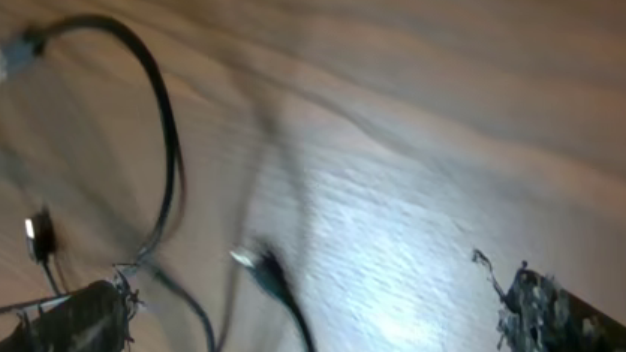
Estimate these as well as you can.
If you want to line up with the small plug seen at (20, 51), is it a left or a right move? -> Left.
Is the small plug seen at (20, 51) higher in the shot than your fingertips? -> Yes.
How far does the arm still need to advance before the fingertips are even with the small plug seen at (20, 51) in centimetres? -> 20.8 cm.
